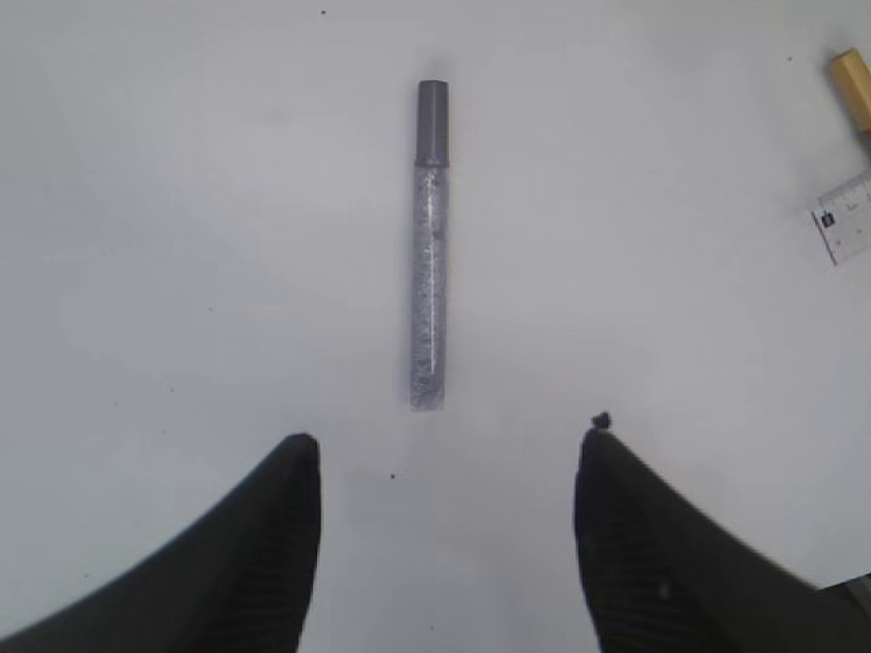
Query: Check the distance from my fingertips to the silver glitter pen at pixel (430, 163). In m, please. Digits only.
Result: 0.165
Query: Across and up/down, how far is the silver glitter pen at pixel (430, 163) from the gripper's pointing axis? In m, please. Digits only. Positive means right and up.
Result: (-0.006, 0.034)
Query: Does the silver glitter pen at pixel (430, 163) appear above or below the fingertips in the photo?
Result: above
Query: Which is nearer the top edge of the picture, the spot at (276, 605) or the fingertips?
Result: the fingertips
